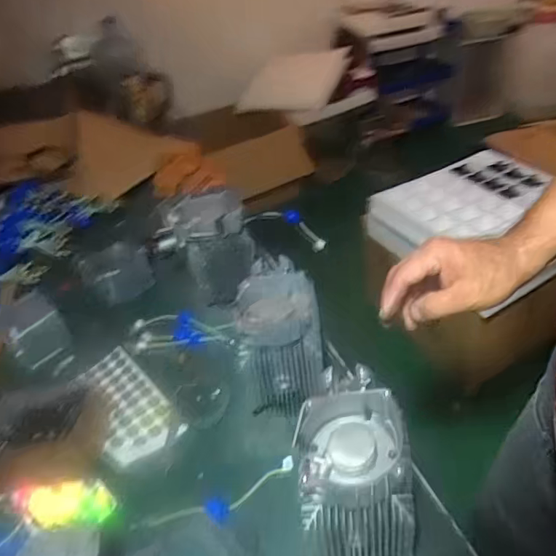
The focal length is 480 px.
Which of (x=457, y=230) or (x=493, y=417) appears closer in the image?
(x=457, y=230)

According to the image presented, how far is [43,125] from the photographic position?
4.878 feet

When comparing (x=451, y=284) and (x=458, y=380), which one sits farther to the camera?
(x=458, y=380)

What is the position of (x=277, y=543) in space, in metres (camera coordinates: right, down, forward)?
(0.004, 0.328, 0.659)

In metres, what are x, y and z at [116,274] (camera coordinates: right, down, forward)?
(-0.329, -0.013, 1.053)

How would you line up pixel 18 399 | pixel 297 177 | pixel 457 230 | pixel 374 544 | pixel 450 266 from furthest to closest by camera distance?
pixel 297 177 > pixel 457 230 > pixel 18 399 > pixel 374 544 > pixel 450 266

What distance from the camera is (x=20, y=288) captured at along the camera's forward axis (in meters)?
1.138

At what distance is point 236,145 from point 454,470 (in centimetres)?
179.9

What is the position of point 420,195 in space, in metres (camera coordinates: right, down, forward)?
(0.461, -0.268, 1.501)

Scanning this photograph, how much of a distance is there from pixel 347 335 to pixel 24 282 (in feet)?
3.547

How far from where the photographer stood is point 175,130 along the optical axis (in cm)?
239.8

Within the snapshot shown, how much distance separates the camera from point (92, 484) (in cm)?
77.3

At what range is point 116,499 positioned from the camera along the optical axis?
0.732 m

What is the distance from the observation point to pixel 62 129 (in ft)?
4.992

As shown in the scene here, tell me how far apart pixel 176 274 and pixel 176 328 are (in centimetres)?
21.8

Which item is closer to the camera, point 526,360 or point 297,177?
point 526,360

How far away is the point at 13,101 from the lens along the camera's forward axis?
1.820 m

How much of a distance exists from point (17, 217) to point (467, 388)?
1508 millimetres

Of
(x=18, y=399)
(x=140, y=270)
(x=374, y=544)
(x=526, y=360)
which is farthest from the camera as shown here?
(x=526, y=360)

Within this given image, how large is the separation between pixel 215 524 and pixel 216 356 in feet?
1.013

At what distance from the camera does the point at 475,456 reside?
1.674 meters

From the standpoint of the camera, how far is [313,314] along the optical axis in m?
0.706

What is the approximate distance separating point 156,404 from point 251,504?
0.861 ft
